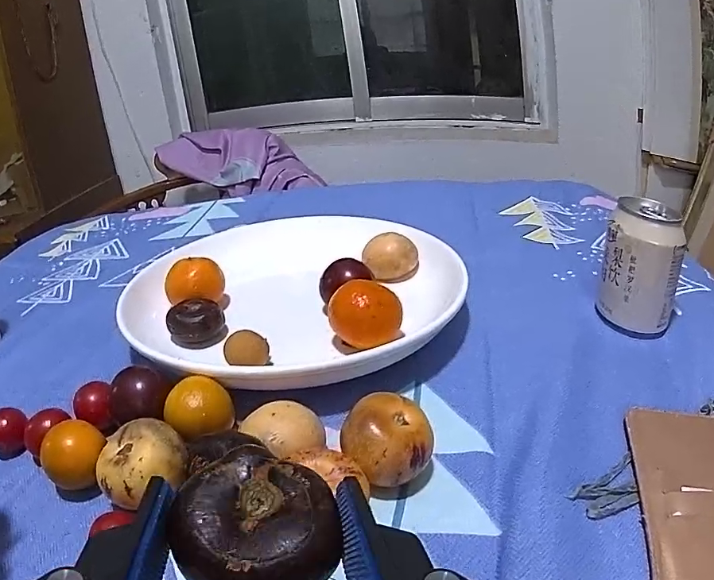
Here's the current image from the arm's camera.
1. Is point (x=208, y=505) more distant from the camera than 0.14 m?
no
